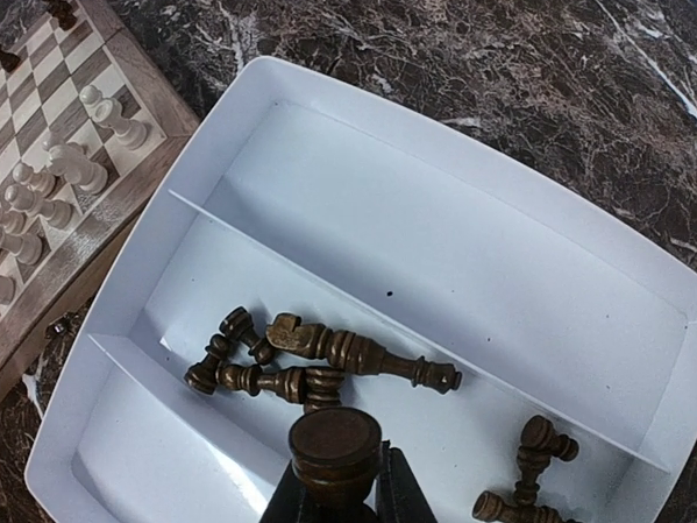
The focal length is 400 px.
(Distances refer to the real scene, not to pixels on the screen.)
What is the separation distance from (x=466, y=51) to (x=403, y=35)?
3.9cm

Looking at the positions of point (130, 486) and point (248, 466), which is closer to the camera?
point (248, 466)

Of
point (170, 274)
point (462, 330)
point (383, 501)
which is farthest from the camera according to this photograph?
point (170, 274)

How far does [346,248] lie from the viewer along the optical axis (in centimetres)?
18.5

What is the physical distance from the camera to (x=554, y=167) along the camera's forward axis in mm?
184

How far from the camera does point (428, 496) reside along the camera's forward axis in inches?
6.09

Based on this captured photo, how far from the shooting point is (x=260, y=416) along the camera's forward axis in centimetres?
17.2

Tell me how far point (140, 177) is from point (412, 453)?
0.618 ft

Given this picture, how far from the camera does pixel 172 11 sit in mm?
247

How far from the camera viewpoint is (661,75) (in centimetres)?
18.7

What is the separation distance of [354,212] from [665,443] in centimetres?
18.6

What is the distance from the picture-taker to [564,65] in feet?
0.64

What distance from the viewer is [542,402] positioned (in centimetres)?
14.7

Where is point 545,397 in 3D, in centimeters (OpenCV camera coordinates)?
(8.9, 6.1, 15.9)

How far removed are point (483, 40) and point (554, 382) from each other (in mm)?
194

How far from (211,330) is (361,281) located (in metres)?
0.08

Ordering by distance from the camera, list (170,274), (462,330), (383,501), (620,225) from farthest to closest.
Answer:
(170,274) → (462,330) → (620,225) → (383,501)

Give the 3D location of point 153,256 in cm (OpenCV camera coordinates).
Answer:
(-9.7, -0.2, 18.2)

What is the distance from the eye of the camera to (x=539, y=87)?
0.19 meters

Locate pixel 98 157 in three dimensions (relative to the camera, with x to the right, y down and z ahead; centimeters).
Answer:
(-14.3, -5.9, 19.2)

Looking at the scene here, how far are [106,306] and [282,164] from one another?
0.11m

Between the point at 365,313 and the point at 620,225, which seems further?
the point at 365,313
